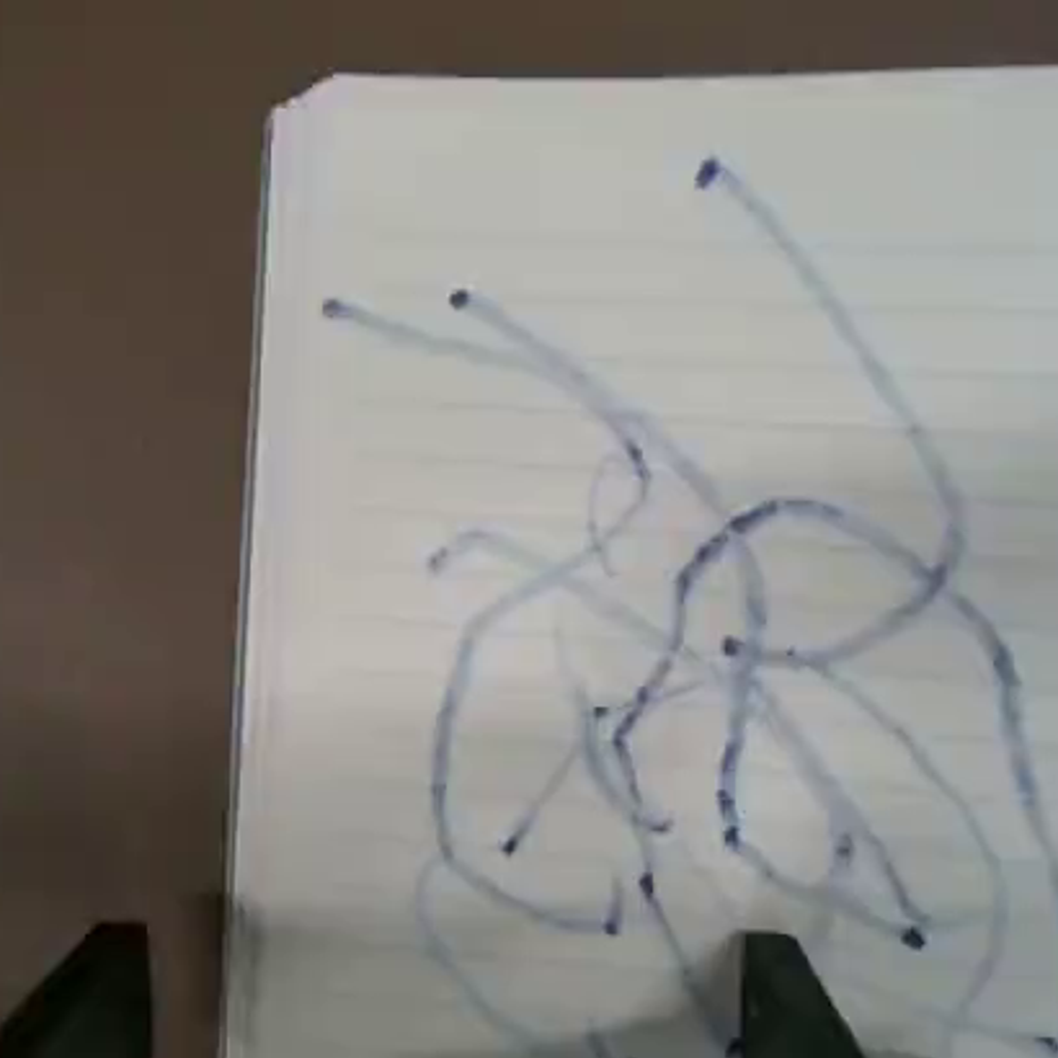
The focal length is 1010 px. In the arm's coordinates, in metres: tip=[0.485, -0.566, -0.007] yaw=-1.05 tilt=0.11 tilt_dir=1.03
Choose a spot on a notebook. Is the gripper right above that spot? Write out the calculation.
Notebook: at (783, 476)
Spot straight below the gripper: (450, 943)
Offset right in the picture ≈ 0.047 m
Offset up in the picture ≈ 0.071 m
Picture right, in the arm's axes = (cos(yaw), sin(yaw)) = (cos(-1.05), sin(-1.05)) = (0.498, -0.867)
Picture up, in the arm's axes = (-sin(yaw), cos(yaw)) = (0.867, 0.498)
Move = offset right × picture right + offset up × picture up = 0.047 × (0.498, -0.867) + 0.071 × (0.867, 0.498) = (0.085, -0.005) m
New position = tip + move = (0.485, -0.566) + (0.085, -0.005) = (0.570, -0.571) m
Distance to move = √(0.085² + (-0.005)²) = 0.085 m
Lined up (within 0.02 m)? 0.085 ≥ 0.02, so no
